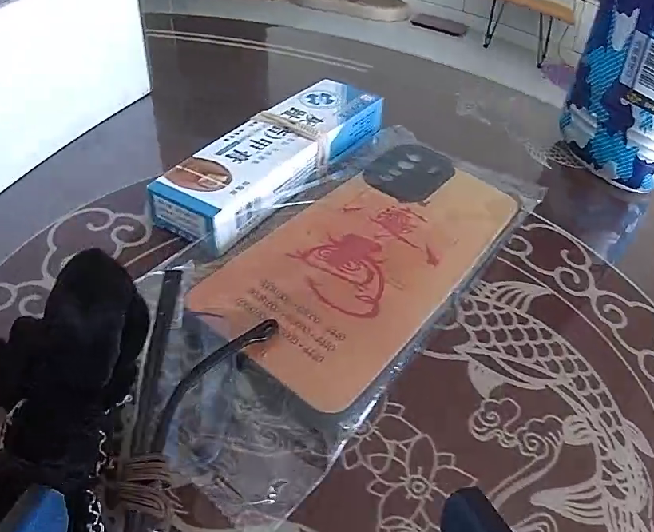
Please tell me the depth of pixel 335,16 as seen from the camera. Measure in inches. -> I'd say 89.4 inches.
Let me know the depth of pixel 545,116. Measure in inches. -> The depth is 14.6 inches.
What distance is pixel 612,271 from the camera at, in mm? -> It's roughly 238 millimeters from the lens.
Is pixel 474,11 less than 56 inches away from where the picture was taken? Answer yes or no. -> no
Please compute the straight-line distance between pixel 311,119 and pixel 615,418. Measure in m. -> It comes to 0.207 meters.
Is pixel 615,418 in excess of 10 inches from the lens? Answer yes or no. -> no
